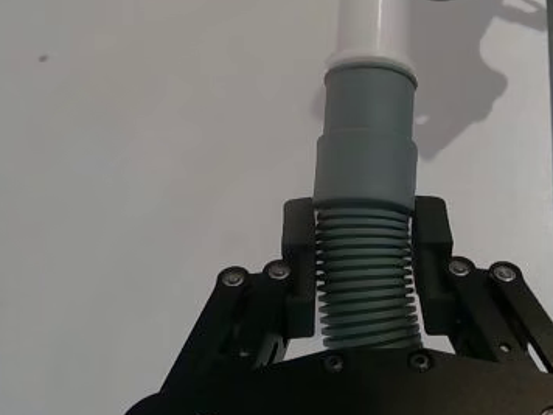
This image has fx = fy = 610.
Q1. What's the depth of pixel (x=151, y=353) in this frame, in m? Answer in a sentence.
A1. Looking through the camera, pixel (x=151, y=353) is about 0.30 metres away.

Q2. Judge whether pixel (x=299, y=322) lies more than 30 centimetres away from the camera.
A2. No.

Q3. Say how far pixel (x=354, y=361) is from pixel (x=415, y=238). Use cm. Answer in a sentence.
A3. A straight line from pixel (x=354, y=361) to pixel (x=415, y=238) would be 5 centimetres long.

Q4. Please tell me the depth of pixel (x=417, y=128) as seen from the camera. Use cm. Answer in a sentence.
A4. From where the picture was taken, pixel (x=417, y=128) is about 31 centimetres away.

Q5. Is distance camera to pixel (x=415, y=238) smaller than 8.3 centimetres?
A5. No.

